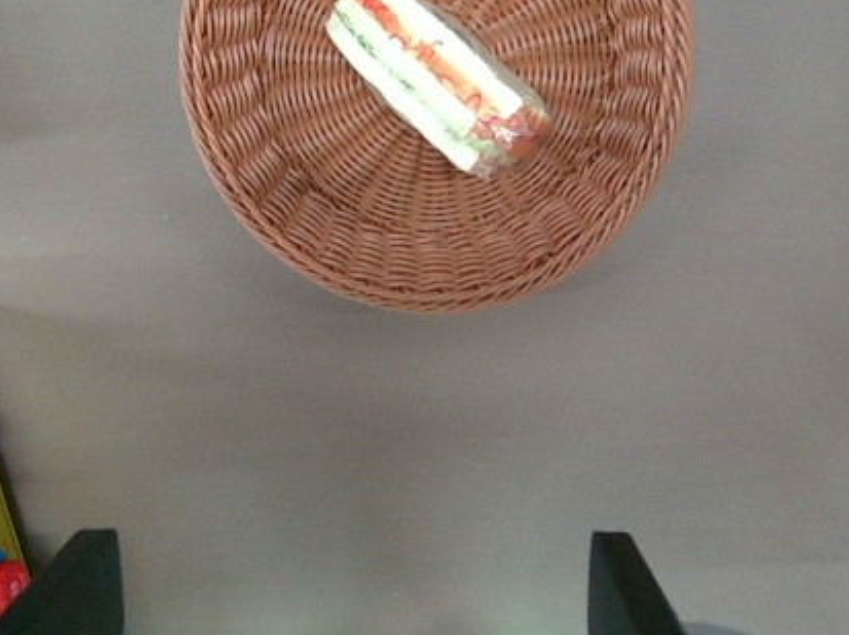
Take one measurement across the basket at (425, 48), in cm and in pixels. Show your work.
Real size ≈ 28.9 cm
Endpoints: (181, 48), (689, 48)
Size in pixels = 689 − 181 = 508 px
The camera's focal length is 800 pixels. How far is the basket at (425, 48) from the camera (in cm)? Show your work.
Distance = focal length × real size / size in pixels = 800 × 28.9 / 508 = 45.5 cm
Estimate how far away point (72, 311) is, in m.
0.578
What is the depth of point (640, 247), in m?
0.546
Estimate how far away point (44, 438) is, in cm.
61.8
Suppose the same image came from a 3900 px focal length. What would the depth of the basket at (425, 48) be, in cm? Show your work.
Distance = focal length × real size / size in pixels = 3900 × 28.9 / 508 = 221.9 cm
